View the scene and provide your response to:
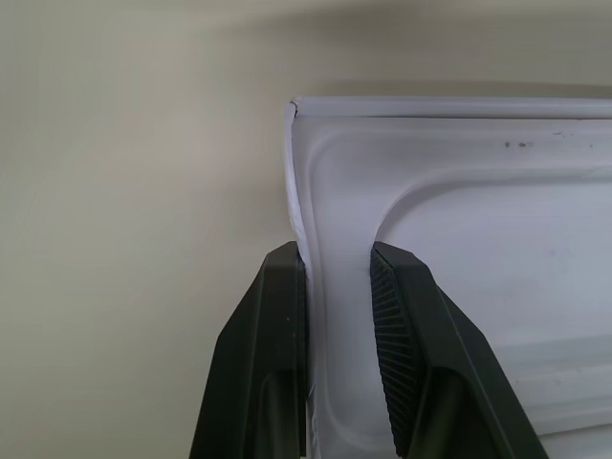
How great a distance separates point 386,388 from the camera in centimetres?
7.6

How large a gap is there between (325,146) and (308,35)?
0.140ft

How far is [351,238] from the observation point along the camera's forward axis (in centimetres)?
9.8

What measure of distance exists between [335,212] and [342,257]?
12 millimetres

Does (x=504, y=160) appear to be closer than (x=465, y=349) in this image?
No

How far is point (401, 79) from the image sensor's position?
0.367 feet

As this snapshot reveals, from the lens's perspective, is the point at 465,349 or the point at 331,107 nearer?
the point at 465,349

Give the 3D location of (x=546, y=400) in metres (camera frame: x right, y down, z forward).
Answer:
(0.068, 0.048, 0.104)

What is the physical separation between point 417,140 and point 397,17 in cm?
4.9

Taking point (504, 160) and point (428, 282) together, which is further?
point (504, 160)

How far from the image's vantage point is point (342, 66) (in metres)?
0.112

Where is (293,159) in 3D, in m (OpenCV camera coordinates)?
(-0.002, -0.018, 0.100)

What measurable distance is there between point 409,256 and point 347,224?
0.069 ft

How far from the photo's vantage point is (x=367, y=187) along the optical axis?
0.333ft

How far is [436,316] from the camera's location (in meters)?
0.066

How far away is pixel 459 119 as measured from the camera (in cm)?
10.8

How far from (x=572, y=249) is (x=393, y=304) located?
0.078m

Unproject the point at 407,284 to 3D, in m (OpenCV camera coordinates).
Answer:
(0.020, 0.011, 0.072)

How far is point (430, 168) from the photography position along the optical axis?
10.6 cm

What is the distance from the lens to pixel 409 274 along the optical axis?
7.5cm
